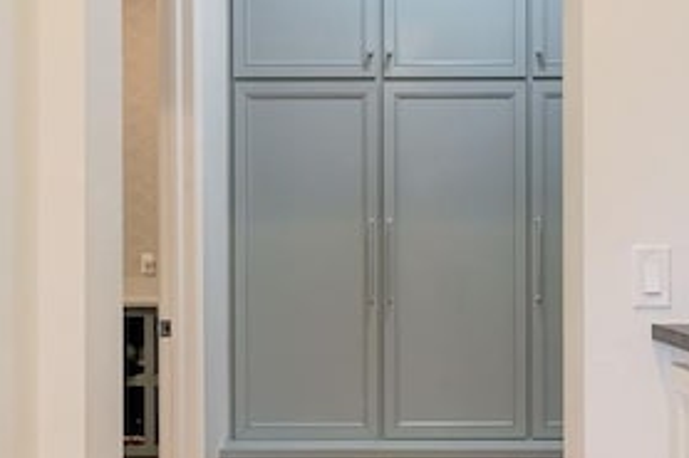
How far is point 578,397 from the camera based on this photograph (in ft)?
4.88

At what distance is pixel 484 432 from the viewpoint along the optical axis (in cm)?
281

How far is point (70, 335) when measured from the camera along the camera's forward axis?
4.72 feet

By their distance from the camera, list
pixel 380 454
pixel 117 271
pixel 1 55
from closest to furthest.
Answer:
pixel 1 55, pixel 117 271, pixel 380 454

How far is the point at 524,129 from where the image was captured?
9.37ft

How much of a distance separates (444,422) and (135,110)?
2750 mm

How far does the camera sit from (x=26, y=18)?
1435 mm

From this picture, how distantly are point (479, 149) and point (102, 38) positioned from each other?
164 centimetres

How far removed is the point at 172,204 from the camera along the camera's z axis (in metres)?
2.54

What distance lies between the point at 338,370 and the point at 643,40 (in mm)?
1758

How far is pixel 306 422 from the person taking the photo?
286cm

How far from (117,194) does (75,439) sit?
1.63ft

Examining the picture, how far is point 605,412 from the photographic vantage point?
1442 millimetres

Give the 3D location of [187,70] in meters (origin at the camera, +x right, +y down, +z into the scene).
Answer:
(-0.50, -0.51, 2.55)

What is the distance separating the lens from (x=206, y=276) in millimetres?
2632

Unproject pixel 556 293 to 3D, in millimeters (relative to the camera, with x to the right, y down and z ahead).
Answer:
(782, 238, 2817)

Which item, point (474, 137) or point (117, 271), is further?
point (474, 137)

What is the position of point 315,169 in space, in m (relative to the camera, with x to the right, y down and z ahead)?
(-0.10, -0.22, 2.91)

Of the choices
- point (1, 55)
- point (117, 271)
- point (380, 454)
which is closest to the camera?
point (1, 55)

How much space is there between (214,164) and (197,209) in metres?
0.26

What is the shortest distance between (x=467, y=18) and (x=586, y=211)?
1.62m

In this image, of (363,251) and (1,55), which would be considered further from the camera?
(363,251)

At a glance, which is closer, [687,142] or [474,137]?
[687,142]
